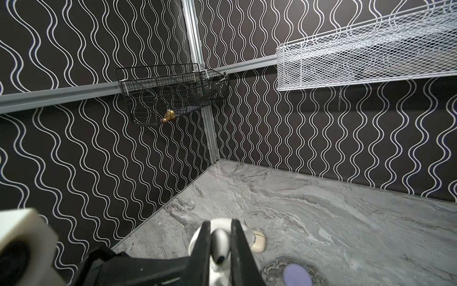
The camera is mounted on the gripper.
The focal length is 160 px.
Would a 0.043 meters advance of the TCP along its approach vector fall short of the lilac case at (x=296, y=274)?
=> yes
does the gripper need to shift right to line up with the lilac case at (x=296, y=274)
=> yes
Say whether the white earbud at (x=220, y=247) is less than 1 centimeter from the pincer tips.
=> no
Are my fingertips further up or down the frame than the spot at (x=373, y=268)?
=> up
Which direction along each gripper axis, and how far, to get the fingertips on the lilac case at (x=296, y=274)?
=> right by 0.146 meters, then down by 0.261 meters, then forward by 0.097 meters
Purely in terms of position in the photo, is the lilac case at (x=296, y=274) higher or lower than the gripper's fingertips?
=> lower
